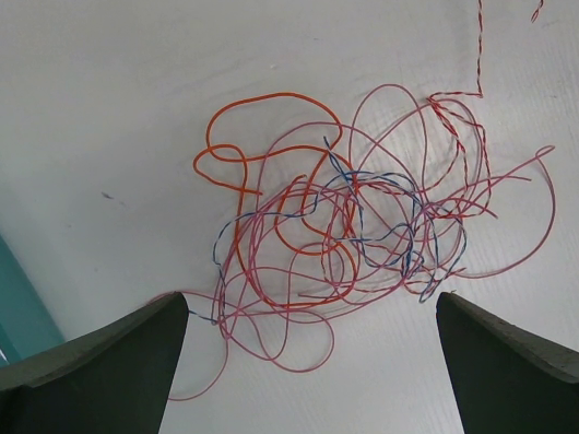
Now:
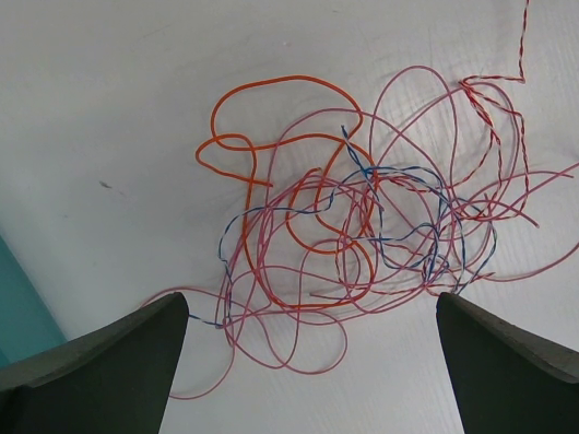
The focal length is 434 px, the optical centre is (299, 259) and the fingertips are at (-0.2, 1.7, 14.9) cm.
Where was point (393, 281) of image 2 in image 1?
[375, 280]
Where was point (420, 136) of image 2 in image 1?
[394, 146]
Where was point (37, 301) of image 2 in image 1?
[40, 303]
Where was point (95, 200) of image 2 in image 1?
[97, 210]
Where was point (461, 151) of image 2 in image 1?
[431, 159]
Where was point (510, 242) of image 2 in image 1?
[480, 241]
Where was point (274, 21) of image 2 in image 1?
[262, 47]
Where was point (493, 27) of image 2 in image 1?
[453, 52]
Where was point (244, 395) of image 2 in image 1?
[237, 394]
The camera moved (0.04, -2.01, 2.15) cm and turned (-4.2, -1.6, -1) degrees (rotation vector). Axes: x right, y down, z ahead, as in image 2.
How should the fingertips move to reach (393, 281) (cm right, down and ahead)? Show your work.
In image 1: (375, 280)
Lens distortion: small
With the camera's turn undone = (375, 280) rotated by (4.2, 1.6, 1) degrees = (387, 250)
Parallax in y = 250 - 281 = -31 px
Pixels from centre = 250 - 259 = -9 px
Depth = (focal length * move down - pixels from centre * move ahead) / parallax = (434 * (-2.01) - (-9) * 2.15) / (-31) = (-872.34 - (-19.35)) / (-31) = -852.99 / (-31) = 27.5 cm
Right of the camera = (x - centre x) * depth / focal length = (393 - 299) * 27.5 / 434 = 6.0 cm
Down from the camera = (y - centre y) * depth / focal length = (281 - 259) * 27.5 / 434 = 1.4 cm
Offset = (right, down, depth) - fingertips = (6.0, 1.4, 27.5) - (-0.2, 1.7, 14.9) = (6.2, -0.3, 12.6) cm
Would closing now pinch that exact spot? no
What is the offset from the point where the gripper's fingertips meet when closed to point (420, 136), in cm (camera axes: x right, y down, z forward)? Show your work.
In image 1: (394, 146)
Lens distortion: small
With the camera's turn undone = (394, 146) rotated by (4.2, 1.6, 1) degrees = (411, 112)
Parallax in y = 112 - 136 = -24 px
Pixels from centre = 112 - 259 = -147 px
Depth = (focal length * move down - pixels from centre * move ahead) / parallax = (434 * (-2.01) - (-147) * 2.15) / (-24) = (-872.34 - (-316.05)) / (-24) = -556.29 / (-24) = 23.2 cm
Right of the camera ~ 6.6 cm
Down from the camera ~ -6.7 cm
Offset = (right, down, depth) - fingertips = (6.6, -6.7, 23.2) - (-0.2, 1.7, 14.9) = (6.8, -8.4, 8.3) cm
Would closing now pinch that exact spot? no
